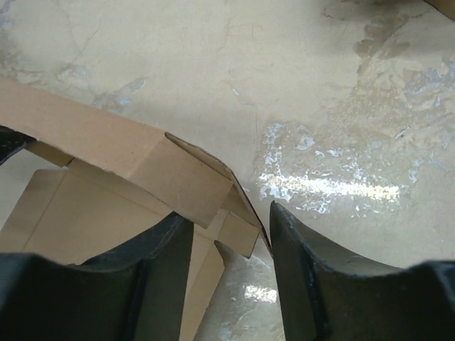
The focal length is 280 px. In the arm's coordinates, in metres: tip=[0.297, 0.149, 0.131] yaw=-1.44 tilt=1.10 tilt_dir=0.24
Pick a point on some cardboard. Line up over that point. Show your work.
Cardboard: pixel (130, 173)
Where the gripper would land: (230, 208)
Gap right in the picture ~ -0.036 m
Gap up in the picture ~ 0.013 m
Picture right, in the arm's axes = (cos(yaw), sin(yaw)) = (cos(-1.44), sin(-1.44)) = (0.130, -0.991)
Picture up, in the arm's axes = (-sin(yaw), cos(yaw)) = (0.991, 0.130)
Move = gap right * picture right + gap up * picture up = -0.036 * (0.130, -0.991) + 0.013 * (0.991, 0.130) = (0.008, 0.037) m
New position = tip + move = (0.297, 0.149) + (0.008, 0.037) = (0.305, 0.186) m
Length of the move = sqrt(0.008**2 + 0.037**2) = 0.038 m
Lined up before moving (within 0.02 m)? 0.038 >= 0.02, so no
